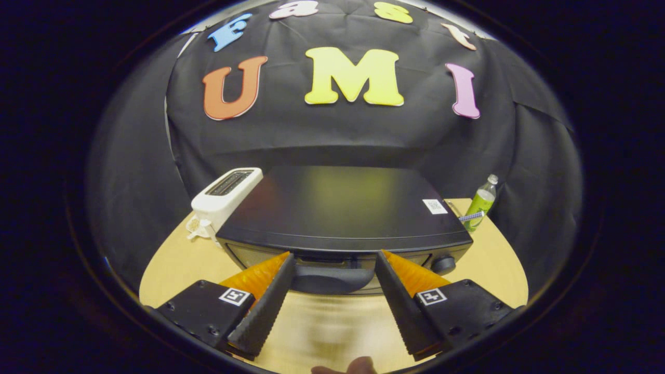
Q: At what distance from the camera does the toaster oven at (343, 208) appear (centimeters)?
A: Close to 19.7 cm.
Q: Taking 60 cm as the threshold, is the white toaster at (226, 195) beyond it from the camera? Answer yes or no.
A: no
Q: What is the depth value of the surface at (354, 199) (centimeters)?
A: About 21.5 cm from the camera.
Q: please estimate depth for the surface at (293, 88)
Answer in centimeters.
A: Somewhere near 45.0 cm.
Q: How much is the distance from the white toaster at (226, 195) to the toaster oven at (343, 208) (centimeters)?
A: Around 23.6 cm.
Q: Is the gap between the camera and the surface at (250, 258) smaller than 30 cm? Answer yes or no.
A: yes
